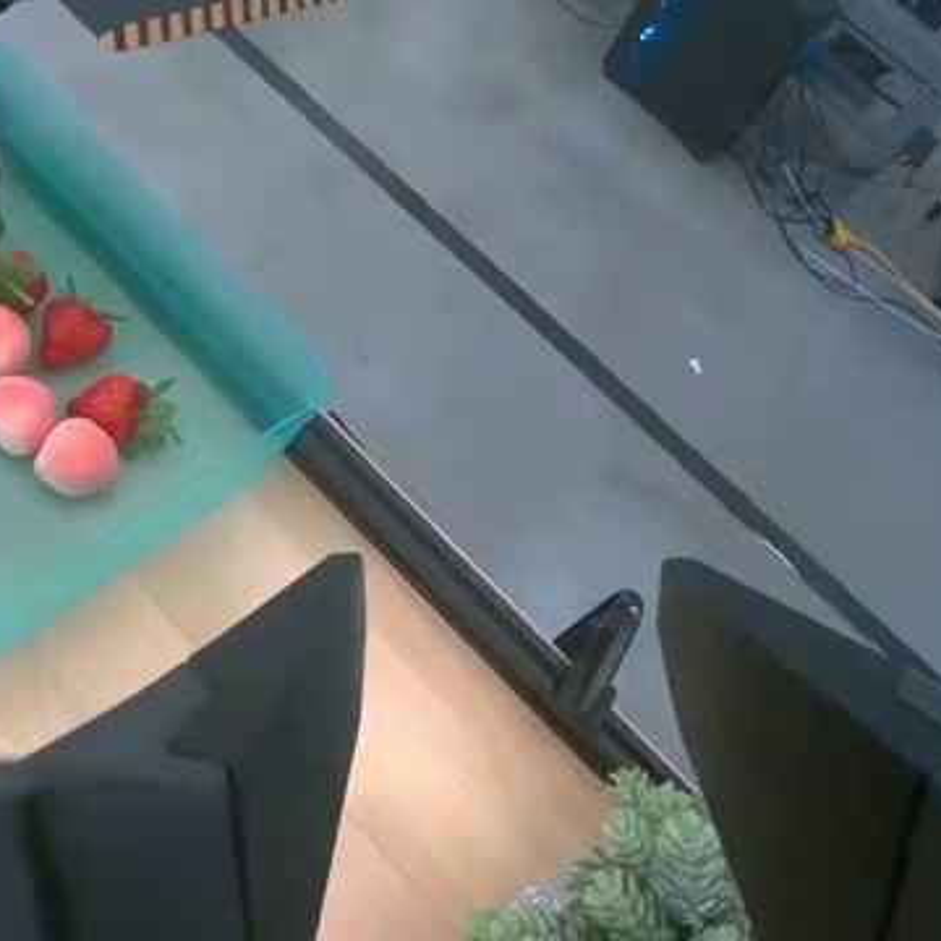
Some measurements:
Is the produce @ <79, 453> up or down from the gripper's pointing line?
Down
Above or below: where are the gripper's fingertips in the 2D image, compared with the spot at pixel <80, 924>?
Above
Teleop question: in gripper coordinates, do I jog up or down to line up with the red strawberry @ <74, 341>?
Down
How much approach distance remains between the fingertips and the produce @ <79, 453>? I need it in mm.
240 millimeters
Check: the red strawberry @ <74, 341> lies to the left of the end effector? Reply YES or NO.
YES
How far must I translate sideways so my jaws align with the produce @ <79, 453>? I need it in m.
Left: 0.159 meters
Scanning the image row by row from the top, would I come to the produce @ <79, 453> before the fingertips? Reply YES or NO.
YES
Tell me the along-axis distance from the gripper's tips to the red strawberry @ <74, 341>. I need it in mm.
291 millimeters
